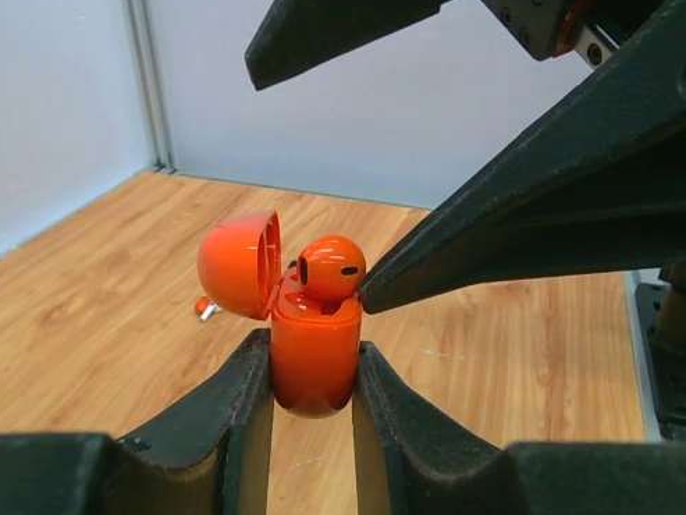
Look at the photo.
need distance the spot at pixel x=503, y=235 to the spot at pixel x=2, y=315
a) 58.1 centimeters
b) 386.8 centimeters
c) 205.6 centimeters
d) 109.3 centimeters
a
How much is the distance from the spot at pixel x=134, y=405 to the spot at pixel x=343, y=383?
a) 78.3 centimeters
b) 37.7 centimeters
b
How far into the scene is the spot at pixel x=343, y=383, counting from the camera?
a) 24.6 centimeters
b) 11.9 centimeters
b
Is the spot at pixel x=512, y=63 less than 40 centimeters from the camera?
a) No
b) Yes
a
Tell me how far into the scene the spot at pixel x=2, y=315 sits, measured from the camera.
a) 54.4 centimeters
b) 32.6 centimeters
a
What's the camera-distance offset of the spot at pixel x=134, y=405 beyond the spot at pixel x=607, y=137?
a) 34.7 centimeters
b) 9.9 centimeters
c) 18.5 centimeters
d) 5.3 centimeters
a
